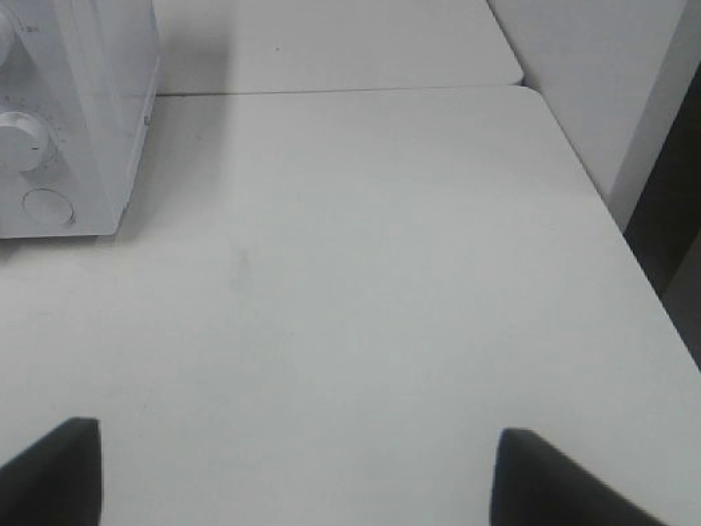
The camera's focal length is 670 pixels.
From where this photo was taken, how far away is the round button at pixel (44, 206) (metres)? About 0.500 m
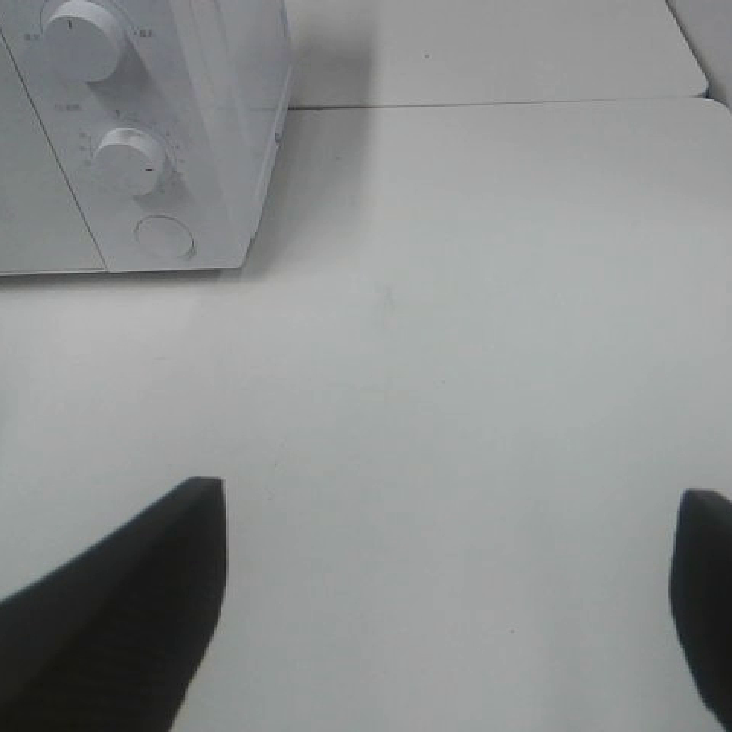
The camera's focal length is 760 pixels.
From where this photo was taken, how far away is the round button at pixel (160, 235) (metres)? About 0.500 m
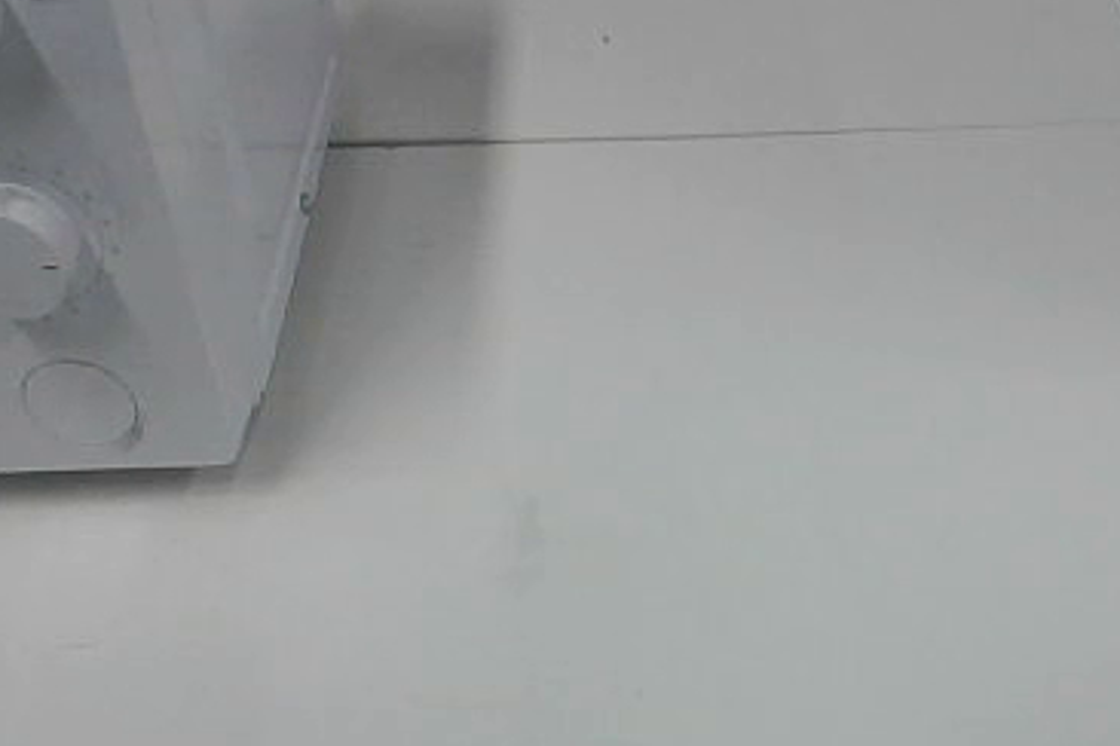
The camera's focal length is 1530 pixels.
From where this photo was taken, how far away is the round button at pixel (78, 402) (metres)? About 0.500 m
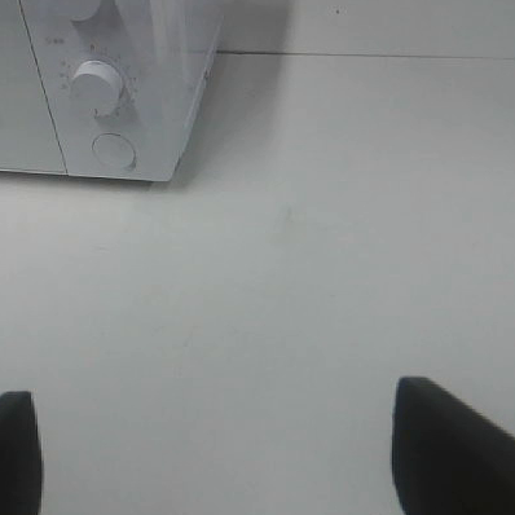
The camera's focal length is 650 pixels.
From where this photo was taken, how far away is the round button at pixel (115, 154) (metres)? About 0.523 m
